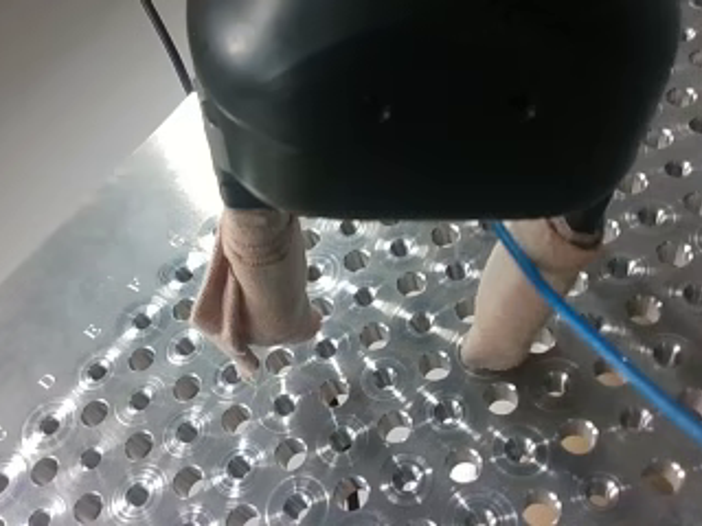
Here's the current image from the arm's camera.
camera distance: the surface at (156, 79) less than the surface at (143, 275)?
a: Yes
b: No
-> b
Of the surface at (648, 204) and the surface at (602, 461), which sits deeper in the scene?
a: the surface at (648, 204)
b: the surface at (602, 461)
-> a
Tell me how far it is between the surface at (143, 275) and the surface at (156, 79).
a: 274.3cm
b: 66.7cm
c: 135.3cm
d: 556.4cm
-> c
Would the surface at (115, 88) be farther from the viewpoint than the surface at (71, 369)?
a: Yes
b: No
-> a
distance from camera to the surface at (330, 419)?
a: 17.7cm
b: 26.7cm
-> a
